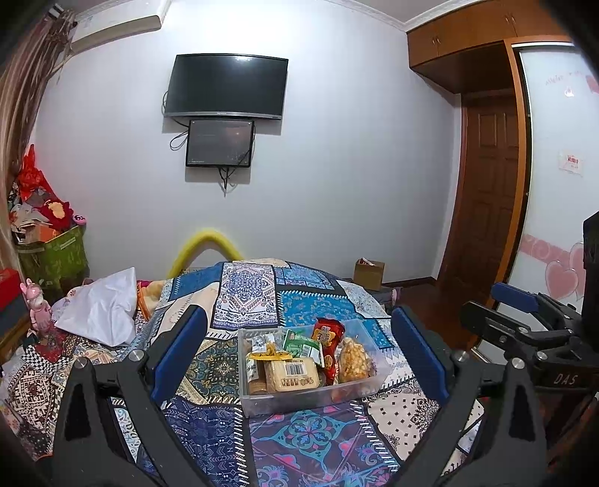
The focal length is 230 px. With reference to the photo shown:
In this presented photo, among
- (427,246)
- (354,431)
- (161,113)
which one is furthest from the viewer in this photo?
(427,246)

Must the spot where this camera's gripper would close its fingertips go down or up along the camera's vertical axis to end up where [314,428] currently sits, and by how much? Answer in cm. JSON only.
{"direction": "down", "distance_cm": 25.9}

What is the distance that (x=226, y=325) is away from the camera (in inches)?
19.96

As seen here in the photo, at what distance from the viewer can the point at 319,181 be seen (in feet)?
4.887

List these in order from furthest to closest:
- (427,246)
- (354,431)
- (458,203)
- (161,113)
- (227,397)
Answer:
(427,246)
(458,203)
(161,113)
(227,397)
(354,431)

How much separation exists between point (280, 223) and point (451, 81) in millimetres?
1957

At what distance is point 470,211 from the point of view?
162.4 cm

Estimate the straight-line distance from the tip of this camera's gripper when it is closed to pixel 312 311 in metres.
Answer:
0.489

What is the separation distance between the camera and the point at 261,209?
1438 millimetres

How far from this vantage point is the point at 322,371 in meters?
0.349

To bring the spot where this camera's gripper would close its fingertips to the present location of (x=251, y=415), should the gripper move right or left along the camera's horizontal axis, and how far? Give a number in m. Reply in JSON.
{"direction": "left", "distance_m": 0.079}

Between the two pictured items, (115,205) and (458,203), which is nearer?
(115,205)

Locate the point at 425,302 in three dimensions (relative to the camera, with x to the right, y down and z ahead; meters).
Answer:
(1.136, 0.548, 1.821)

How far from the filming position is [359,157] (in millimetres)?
1514

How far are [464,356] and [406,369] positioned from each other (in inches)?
16.60

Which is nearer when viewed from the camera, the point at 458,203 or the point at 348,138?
the point at 348,138

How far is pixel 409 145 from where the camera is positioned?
159.6cm

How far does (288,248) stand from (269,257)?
0.464 ft

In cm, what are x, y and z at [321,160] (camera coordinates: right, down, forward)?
(13.7, -53.6, 144.9)

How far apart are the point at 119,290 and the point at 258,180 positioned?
100.5 centimetres

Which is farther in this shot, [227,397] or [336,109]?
[336,109]

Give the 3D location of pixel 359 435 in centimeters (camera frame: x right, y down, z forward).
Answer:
(9.2, 29.8, 25.4)

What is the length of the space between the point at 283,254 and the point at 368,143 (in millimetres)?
999

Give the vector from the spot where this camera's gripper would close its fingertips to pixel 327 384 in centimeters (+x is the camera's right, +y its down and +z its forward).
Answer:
(4.6, 20.5, 20.2)

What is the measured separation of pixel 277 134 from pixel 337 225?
0.754 m

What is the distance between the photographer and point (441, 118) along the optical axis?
1609 millimetres

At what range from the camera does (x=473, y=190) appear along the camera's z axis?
1.576 m
